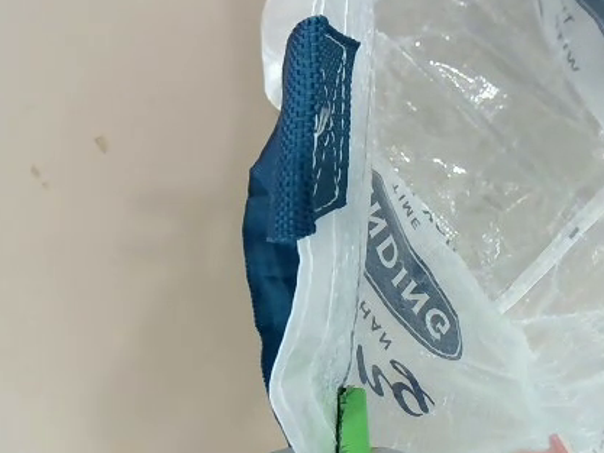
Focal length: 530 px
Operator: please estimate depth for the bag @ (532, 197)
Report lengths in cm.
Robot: 30.1 centimeters
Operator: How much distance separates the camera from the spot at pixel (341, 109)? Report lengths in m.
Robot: 0.111 meters
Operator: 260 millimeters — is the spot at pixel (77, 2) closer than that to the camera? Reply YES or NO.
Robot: NO
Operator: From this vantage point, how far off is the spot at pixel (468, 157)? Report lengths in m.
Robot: 0.297 meters
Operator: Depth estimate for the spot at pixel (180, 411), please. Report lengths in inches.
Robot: 14.4 inches
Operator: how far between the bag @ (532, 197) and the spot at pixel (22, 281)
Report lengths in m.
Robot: 0.357 meters
